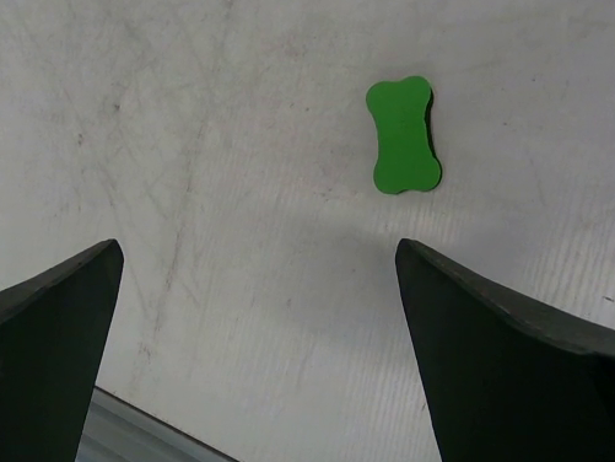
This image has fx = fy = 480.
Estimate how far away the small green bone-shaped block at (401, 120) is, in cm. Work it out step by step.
Actual size: about 6.8 cm
Edge pixels: (398, 81), (409, 189)
Size in pixels = sqrt((409 - 398)^2 + (189 - 81)^2) = 109 px
Depth = focal length * actual size / size in pixels = 480 * 6.8 / 109 = 29.9 cm
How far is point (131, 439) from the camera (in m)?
0.383
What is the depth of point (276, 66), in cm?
35.4
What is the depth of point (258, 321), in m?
0.346
